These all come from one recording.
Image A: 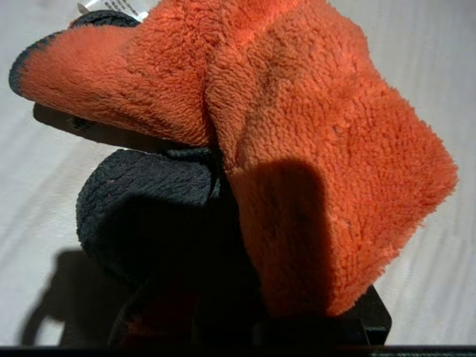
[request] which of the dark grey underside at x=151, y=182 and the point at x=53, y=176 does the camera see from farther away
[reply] The point at x=53, y=176 is deeper.
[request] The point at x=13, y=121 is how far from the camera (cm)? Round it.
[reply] I'd estimate 13 cm.
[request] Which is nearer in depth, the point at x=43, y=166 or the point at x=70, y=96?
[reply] It's the point at x=70, y=96.
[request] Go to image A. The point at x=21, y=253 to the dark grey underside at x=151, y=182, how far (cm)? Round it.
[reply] Looks like 6 cm.
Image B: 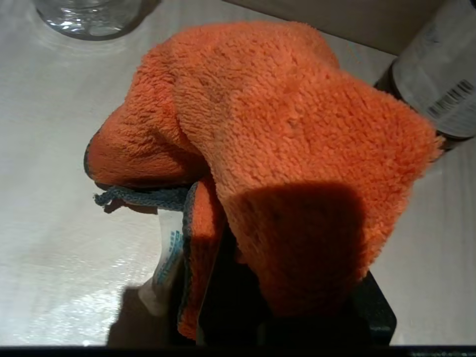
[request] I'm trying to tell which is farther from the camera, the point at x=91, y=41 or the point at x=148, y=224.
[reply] That would be the point at x=91, y=41.
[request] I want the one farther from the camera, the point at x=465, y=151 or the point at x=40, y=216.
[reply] I think the point at x=465, y=151.
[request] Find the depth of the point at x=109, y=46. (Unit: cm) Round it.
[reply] Roughly 21 cm from the viewpoint.
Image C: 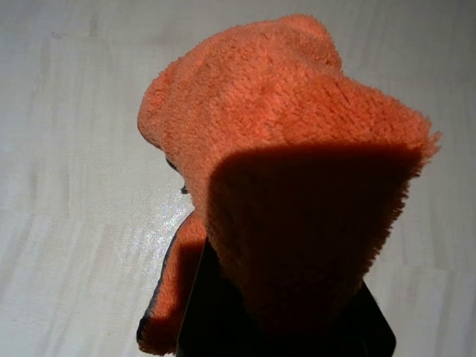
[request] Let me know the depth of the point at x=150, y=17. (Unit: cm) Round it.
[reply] It's about 27 cm away.
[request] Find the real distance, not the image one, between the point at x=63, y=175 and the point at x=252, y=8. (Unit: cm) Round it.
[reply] roughly 18 cm
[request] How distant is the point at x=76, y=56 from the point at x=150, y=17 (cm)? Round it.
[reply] Straight line: 6 cm.
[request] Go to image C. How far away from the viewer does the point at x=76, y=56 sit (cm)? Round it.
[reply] I'd estimate 26 cm.
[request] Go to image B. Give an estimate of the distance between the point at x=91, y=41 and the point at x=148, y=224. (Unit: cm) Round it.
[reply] Just about 13 cm.
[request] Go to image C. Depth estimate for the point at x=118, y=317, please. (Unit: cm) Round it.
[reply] 22 cm from the camera.
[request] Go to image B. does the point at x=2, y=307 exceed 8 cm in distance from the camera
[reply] yep
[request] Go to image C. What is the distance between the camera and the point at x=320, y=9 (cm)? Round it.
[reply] About 27 cm.
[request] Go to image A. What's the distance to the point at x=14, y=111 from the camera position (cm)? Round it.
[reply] Close to 13 cm.
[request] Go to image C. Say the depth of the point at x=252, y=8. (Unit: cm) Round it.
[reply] It's 27 cm away.
